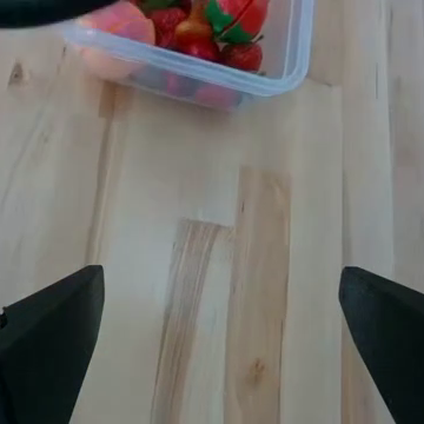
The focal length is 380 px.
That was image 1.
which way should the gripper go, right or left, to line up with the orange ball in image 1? left
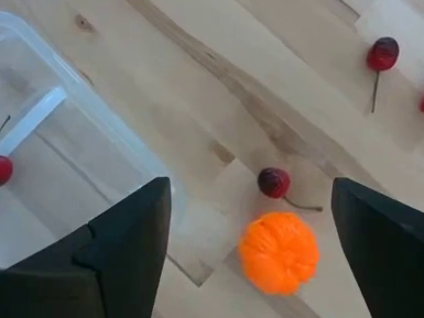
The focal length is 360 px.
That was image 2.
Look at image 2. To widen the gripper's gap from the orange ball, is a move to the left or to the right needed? left
